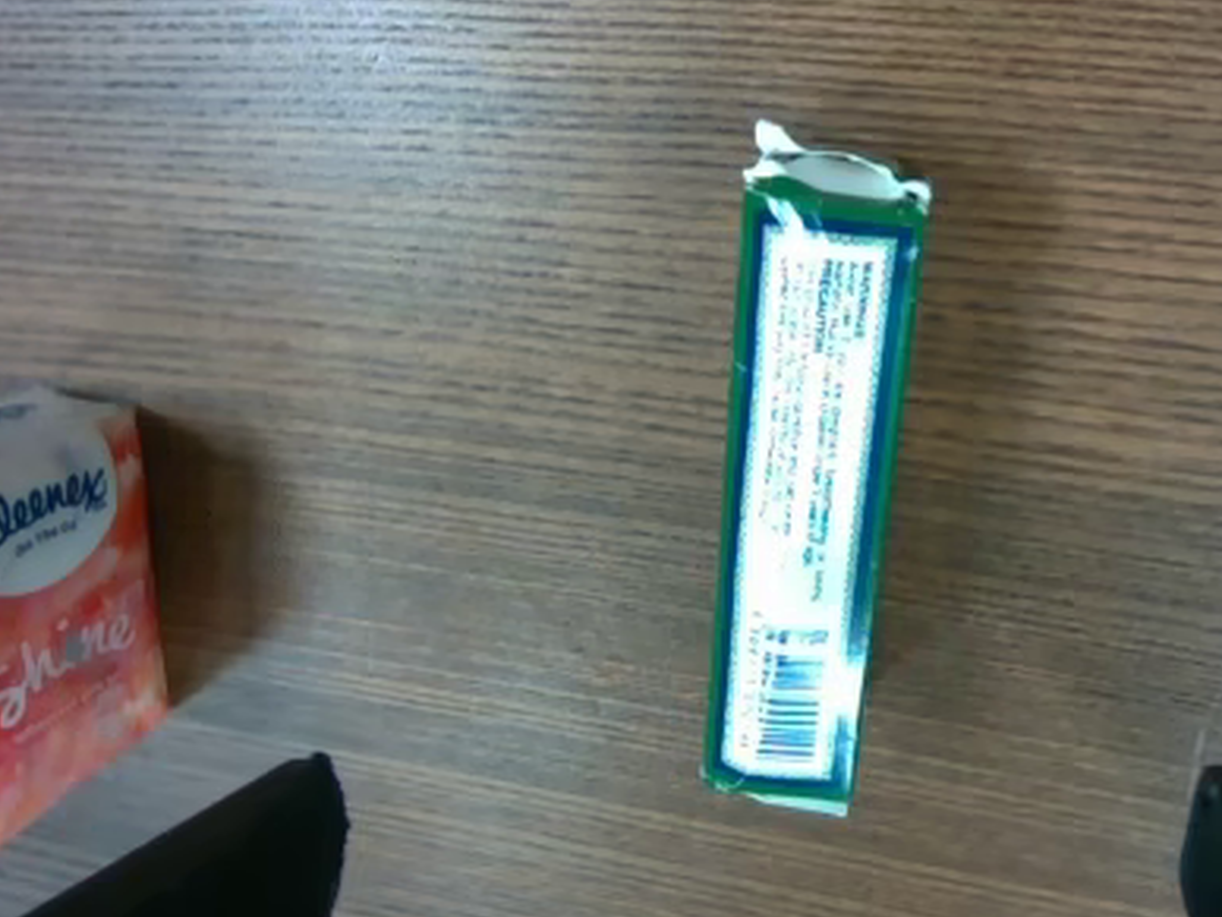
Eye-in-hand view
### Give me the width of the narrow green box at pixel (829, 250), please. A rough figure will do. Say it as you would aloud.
twenty-one millimetres

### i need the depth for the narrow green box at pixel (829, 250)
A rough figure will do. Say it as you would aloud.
one hundred twenty-three millimetres

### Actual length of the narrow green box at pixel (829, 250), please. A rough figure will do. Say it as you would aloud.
ninety-three millimetres

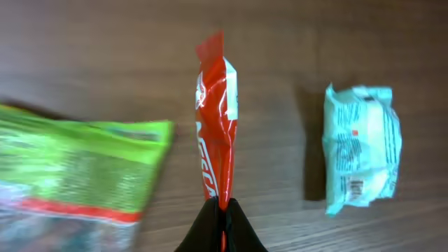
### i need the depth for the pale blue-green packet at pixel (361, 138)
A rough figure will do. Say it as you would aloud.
two hundred twenty millimetres

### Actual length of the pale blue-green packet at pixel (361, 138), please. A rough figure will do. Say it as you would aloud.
one hundred twenty-three millimetres

